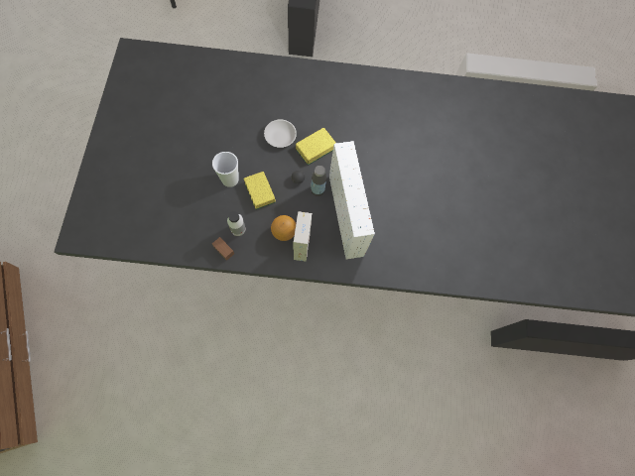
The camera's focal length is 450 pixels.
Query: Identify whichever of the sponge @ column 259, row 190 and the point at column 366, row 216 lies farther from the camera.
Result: sponge @ column 259, row 190
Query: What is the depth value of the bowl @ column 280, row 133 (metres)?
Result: 1.49
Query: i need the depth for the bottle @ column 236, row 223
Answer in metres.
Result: 1.30
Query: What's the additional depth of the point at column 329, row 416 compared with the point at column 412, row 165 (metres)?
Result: 0.62
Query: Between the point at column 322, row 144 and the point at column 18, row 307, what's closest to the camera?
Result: point at column 322, row 144
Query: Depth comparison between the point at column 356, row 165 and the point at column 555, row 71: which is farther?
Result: point at column 555, row 71
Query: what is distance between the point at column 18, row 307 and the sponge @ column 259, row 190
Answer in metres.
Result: 1.52
